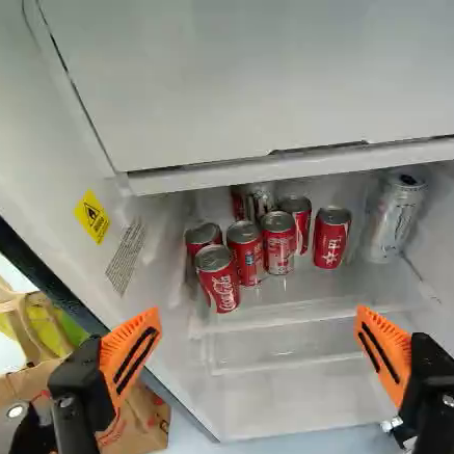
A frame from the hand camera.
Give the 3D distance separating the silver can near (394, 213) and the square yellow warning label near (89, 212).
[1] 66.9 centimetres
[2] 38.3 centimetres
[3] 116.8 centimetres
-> [2] 38.3 centimetres
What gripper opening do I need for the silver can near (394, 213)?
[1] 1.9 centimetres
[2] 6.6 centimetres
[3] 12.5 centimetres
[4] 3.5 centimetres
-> [2] 6.6 centimetres
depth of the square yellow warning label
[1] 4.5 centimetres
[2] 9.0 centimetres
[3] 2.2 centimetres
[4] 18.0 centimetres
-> [4] 18.0 centimetres
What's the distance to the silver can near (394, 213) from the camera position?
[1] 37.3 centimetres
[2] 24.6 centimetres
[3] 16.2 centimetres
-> [1] 37.3 centimetres
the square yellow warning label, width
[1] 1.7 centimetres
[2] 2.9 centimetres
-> [2] 2.9 centimetres
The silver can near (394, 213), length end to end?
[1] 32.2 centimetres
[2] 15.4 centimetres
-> [2] 15.4 centimetres
